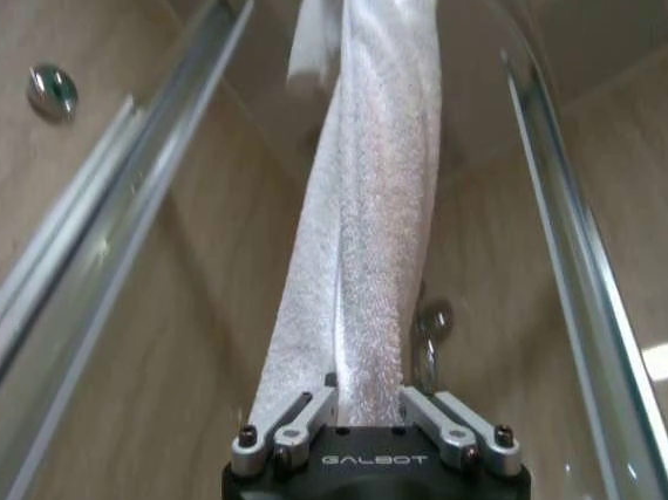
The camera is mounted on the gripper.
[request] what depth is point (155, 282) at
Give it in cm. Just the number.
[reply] 92.9
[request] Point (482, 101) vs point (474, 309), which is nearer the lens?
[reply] point (474, 309)
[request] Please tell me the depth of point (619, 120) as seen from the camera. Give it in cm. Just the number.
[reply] 103.6
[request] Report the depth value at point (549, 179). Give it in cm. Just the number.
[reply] 61.1
